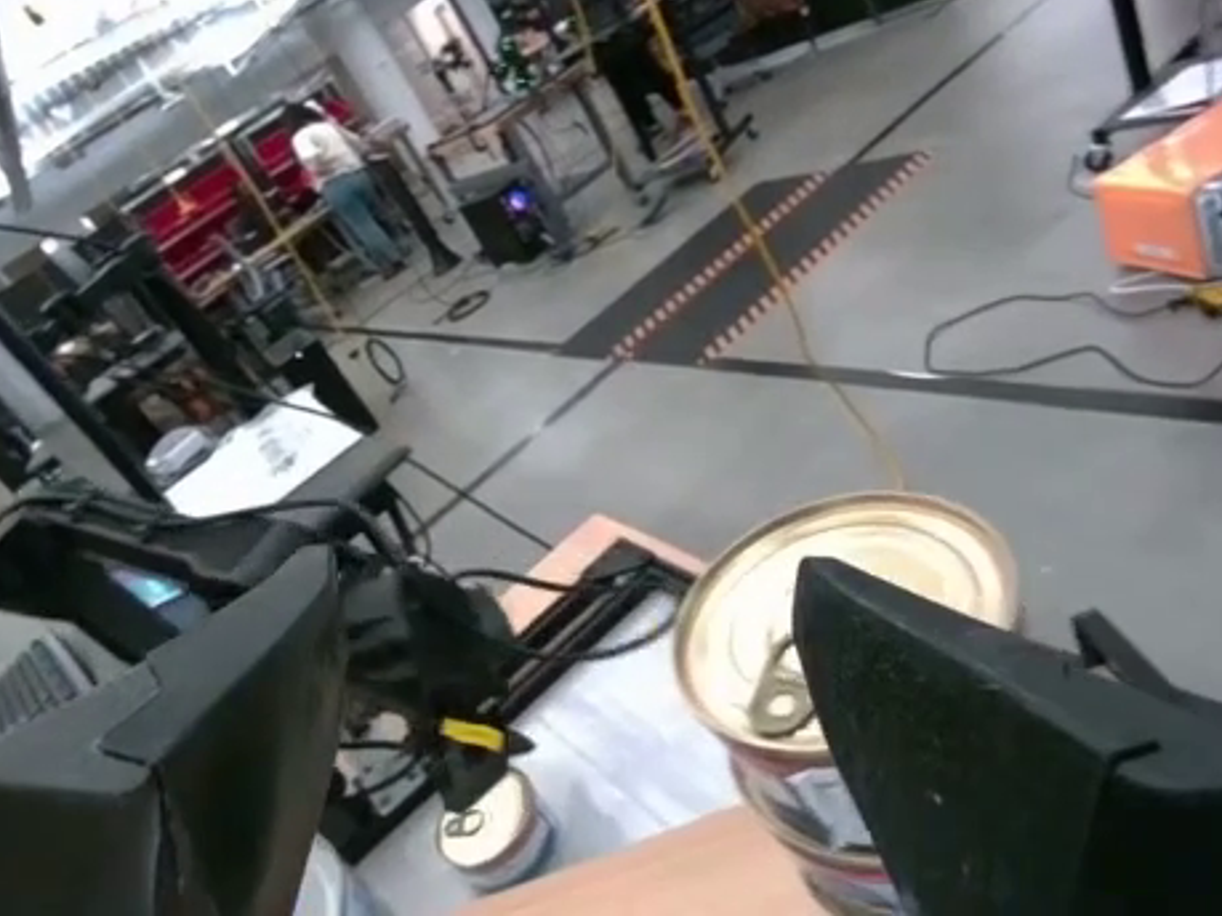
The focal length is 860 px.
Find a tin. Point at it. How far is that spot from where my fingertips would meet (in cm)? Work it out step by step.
Where the fingertips would meet: pixel (583, 589), depth ≈ 10.9 cm
Tin: pixel (491, 837), depth ≈ 63.6 cm
Forward = object depth − fingertip depth = 63.6 − 10.9 = 52.7 cm
Right of the fingertips ≈ -1.7 cm
Down from the fingertips ≈ 27.5 cm
Total distance = √(forward² + right² + down²) = √(52.7² + (-1.7)² + 27.5²) = 59.5 cm
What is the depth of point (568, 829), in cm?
65.5
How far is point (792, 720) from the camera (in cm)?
19.5
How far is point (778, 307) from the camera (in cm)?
312.6
